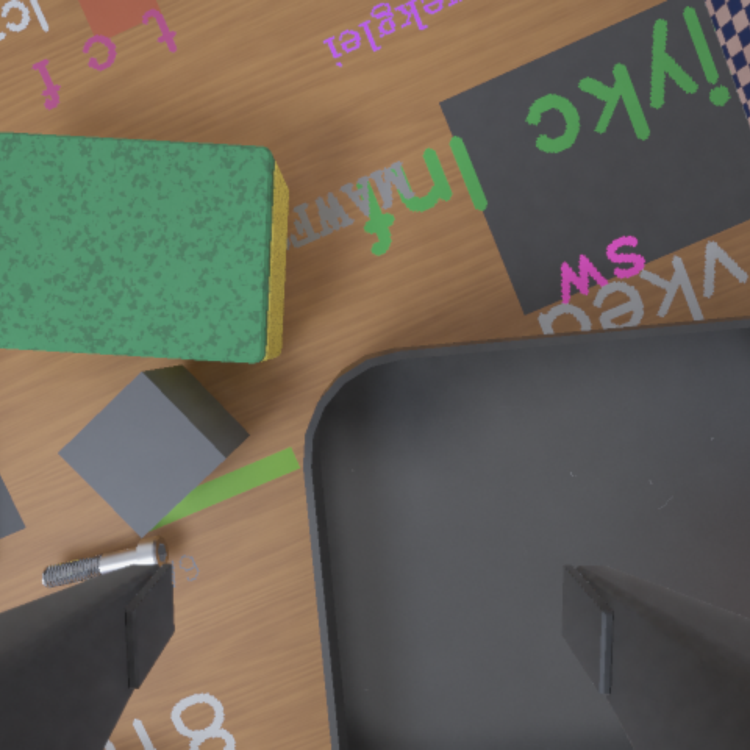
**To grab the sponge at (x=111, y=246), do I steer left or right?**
left

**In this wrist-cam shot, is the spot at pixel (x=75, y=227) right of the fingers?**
no

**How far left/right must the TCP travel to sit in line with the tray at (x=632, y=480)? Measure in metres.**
0.095 m to the right

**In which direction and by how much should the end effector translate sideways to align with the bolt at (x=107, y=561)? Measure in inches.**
3.6 in to the left

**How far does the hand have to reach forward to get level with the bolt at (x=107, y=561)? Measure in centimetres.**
7.6 cm

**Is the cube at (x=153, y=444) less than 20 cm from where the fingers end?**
yes

